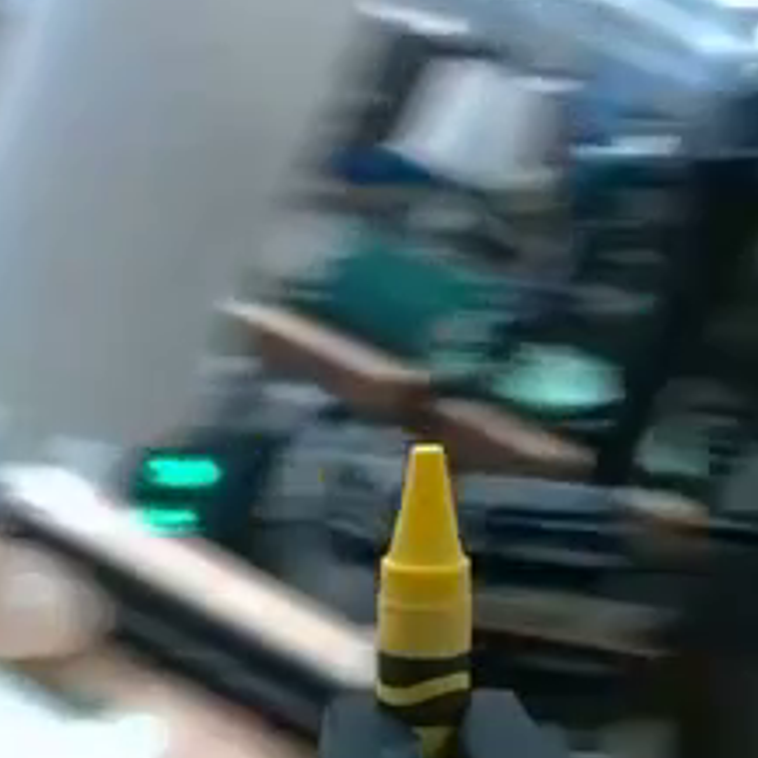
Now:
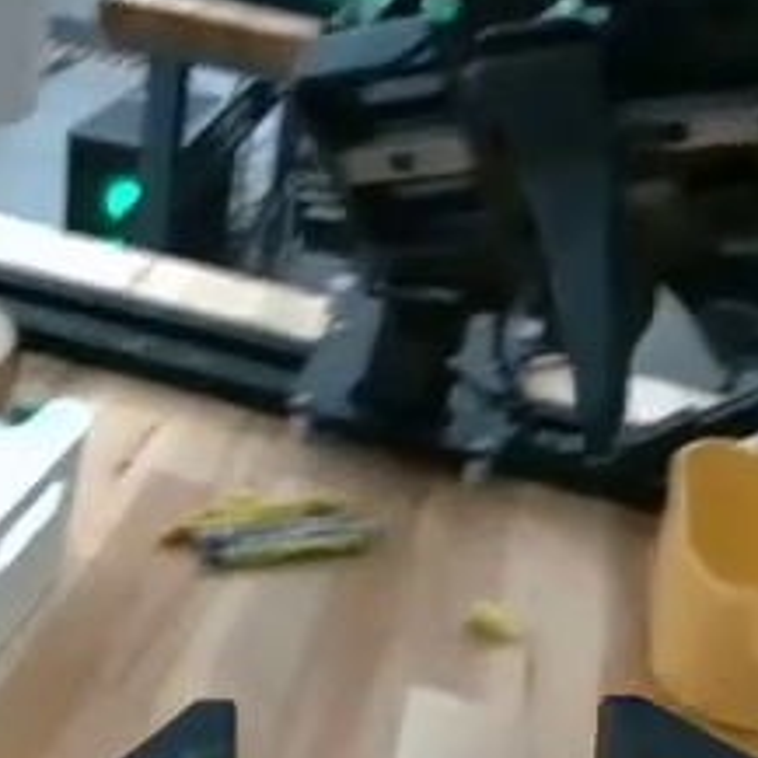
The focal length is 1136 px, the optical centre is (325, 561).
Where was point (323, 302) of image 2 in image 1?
[368, 649]
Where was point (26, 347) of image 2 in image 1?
[94, 631]
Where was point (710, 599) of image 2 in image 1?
out of view
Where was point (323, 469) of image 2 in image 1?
out of view
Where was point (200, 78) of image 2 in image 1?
[286, 388]
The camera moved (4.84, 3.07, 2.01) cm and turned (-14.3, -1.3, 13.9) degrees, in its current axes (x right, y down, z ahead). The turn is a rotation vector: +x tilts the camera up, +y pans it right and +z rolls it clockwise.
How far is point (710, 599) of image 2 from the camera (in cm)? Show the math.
In image 1: out of view, so can't triangulate
Estimated depth ≈ 49.0 cm
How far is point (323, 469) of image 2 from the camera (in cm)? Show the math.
In image 1: out of view, so can't triangulate
Estimated depth ≈ 65.5 cm
